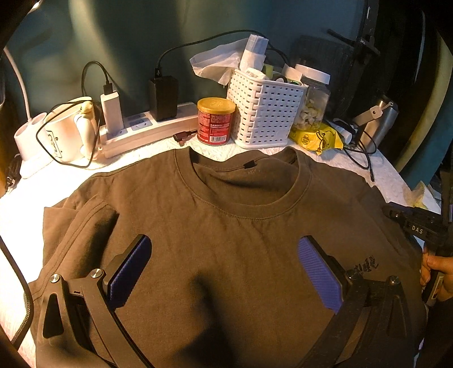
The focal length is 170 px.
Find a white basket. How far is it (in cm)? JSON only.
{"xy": [266, 110], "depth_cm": 22.3}
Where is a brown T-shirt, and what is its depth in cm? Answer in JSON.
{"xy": [226, 235], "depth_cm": 16.1}
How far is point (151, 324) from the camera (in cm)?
9.6
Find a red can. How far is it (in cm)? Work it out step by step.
Position in the image: (216, 121)
Edges: (197, 121), (231, 121)
Span in pixels = 231 − 197 = 34 px
True span ≈ 5.0 cm
Depth = focal length × true span / span in pixels = 170 × 5.0 / 34 = 25.0 cm
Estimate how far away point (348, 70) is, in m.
0.329
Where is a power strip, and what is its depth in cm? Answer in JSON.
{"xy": [147, 130], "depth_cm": 23.1}
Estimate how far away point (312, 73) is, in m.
0.207
